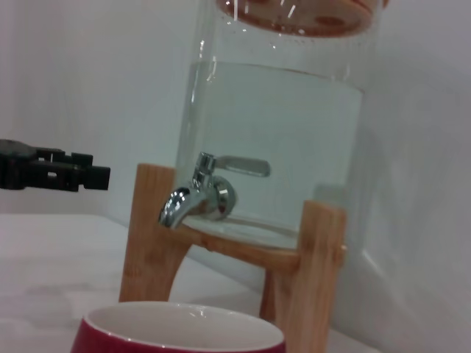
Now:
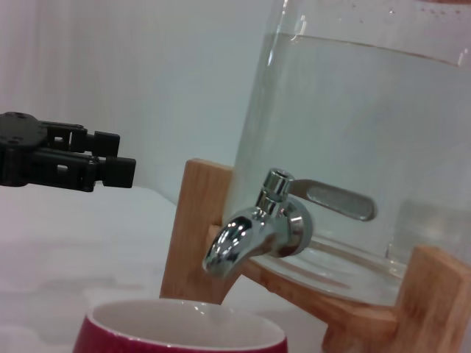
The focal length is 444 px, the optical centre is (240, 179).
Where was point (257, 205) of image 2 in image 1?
[193, 178]
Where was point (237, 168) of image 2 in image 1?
[178, 165]
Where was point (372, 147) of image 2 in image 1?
[270, 135]
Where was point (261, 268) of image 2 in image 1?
[201, 233]
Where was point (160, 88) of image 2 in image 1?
[105, 125]
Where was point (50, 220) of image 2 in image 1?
[12, 243]
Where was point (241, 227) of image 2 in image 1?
[181, 194]
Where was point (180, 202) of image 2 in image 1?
[134, 199]
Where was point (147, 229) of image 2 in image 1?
[103, 247]
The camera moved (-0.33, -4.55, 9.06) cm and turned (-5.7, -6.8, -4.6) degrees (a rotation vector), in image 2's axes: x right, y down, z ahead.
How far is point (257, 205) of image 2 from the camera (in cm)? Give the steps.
Match in image 1: (193, 178)
Lens distortion: small
Without the rotation = (193, 178) rotated by (5.7, 6.8, 4.6) degrees = (248, 132)
Parallax in y = 132 - 205 = -73 px
Pixels from centre = 132 - 179 = -47 px
Depth = (focal length * move down - pixels from centre * move ahead) / parallax = (444 * (-4.55) - (-47) * 9.06) / (-73) = (-2020.2 - (-425.82)) / (-73) = -1594.38 / (-73) = 21.8 cm
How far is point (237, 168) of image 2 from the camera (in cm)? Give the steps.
Match in image 1: (178, 165)
Lens distortion: small
Without the rotation = (178, 165) rotated by (5.7, 6.8, 4.6) degrees = (234, 118)
Parallax in y = 118 - 168 = -50 px
Pixels from centre = 118 - 179 = -61 px
Depth = (focal length * move down - pixels from centre * move ahead) / parallax = (444 * (-4.55) - (-61) * 9.06) / (-50) = (-2020.2 - (-552.66)) / (-50) = -1467.54 / (-50) = 29.4 cm
